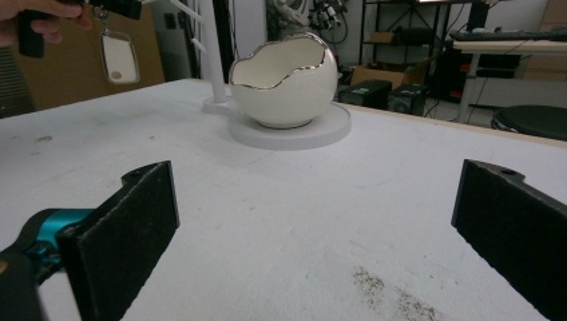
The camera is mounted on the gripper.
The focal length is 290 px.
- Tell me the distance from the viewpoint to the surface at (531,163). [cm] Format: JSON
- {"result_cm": 28.5}
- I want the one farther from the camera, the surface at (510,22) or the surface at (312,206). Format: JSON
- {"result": "surface at (510,22)"}
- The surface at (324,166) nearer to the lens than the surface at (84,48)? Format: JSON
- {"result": true}
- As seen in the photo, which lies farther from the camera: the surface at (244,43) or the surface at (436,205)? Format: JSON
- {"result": "surface at (244,43)"}
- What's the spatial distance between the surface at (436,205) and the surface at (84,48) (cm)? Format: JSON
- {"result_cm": 169.6}
